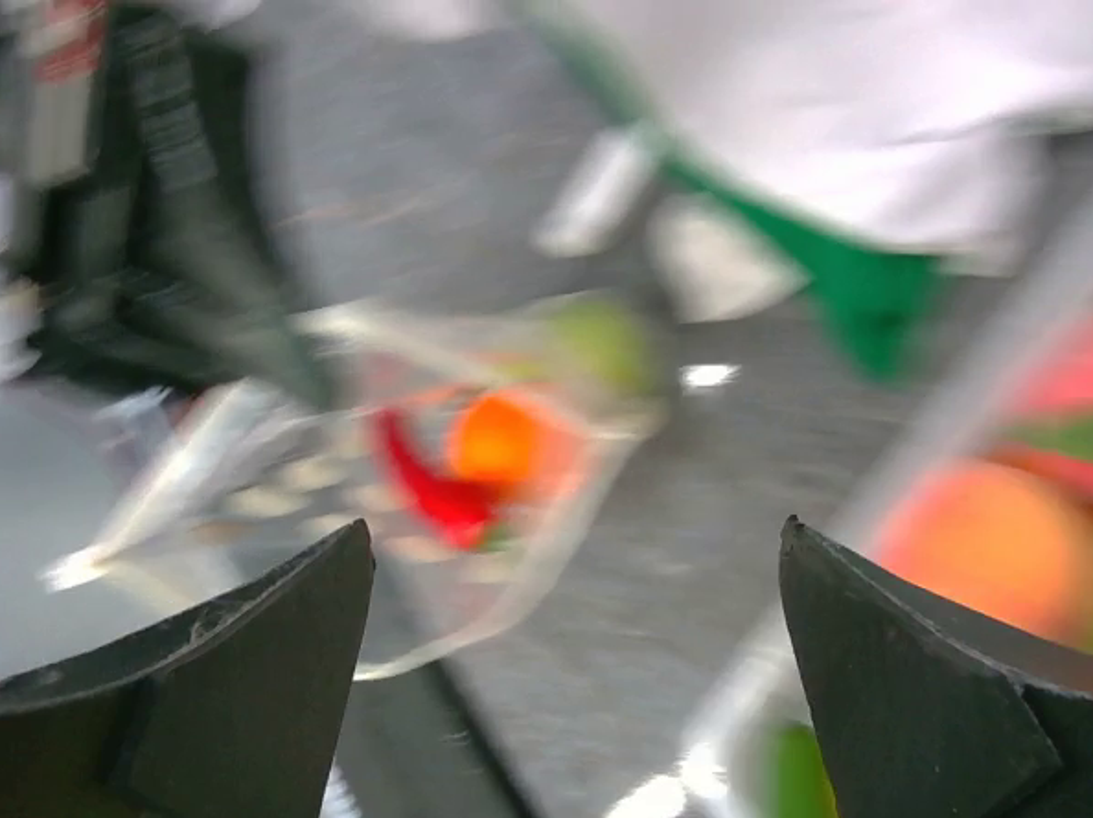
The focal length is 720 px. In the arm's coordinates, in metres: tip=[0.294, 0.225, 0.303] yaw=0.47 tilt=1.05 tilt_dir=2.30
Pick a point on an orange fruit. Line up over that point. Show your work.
Orange fruit: pixel (989, 537)
Where the gripper would land: (786, 538)
Gap right in the image: about 0.090 m
Gap up in the image: about -0.001 m
Image right, in the arm's axes = (cos(yaw), sin(yaw)) = (cos(0.47), sin(0.47)) = (0.892, 0.453)
Image up, in the arm's axes = (-sin(yaw), cos(yaw)) = (-0.453, 0.892)
Move = gap right * image right + gap up * image up = 0.090 * (0.892, 0.453) + (-0.001) * (-0.453, 0.892) = (0.081, 0.040) m
New position = tip + move = (0.294, 0.225) + (0.081, 0.040) = (0.375, 0.265) m
Distance to move = sqrt(0.081^2 + 0.040^2) = 0.090 m
Lined up to begin with (within 0.02 m)? 0.090 >= 0.02, so no
